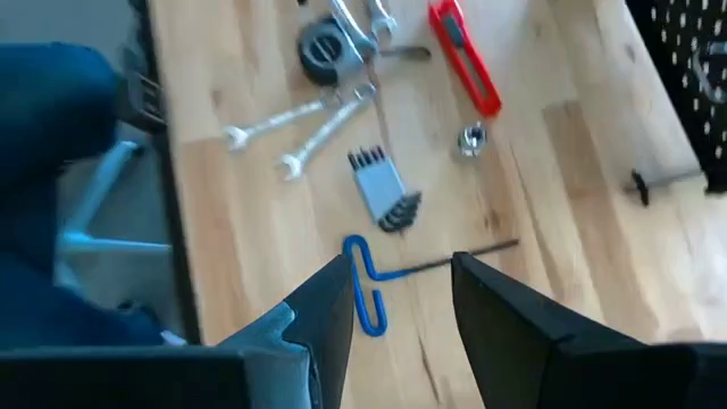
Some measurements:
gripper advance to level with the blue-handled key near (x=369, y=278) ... 23.6cm
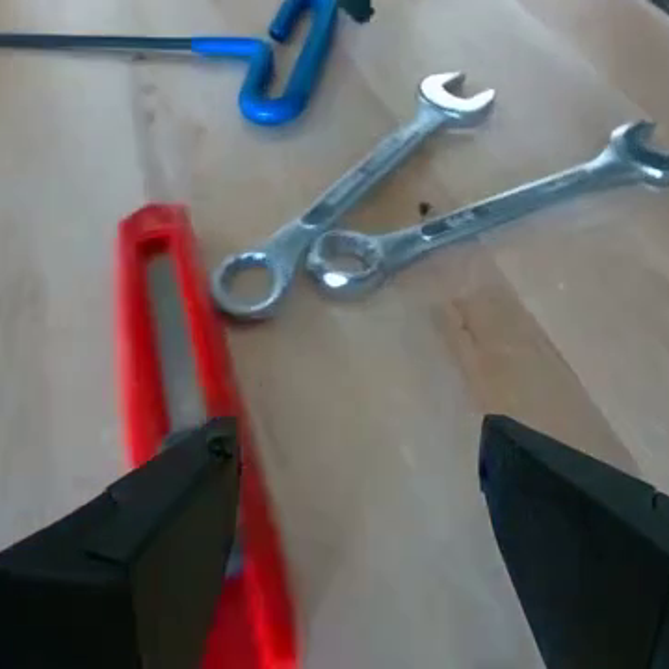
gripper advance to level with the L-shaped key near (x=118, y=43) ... 20.7cm
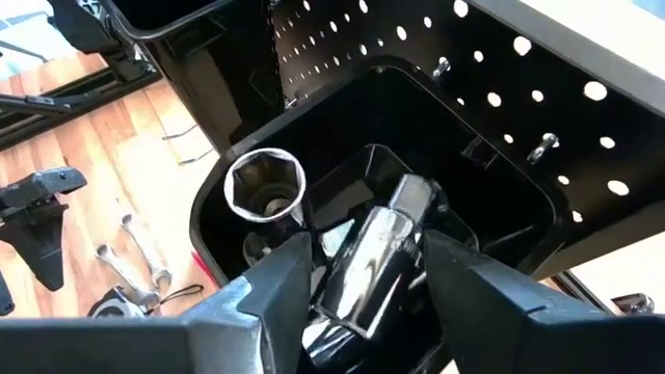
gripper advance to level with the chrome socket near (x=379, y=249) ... 0.7cm
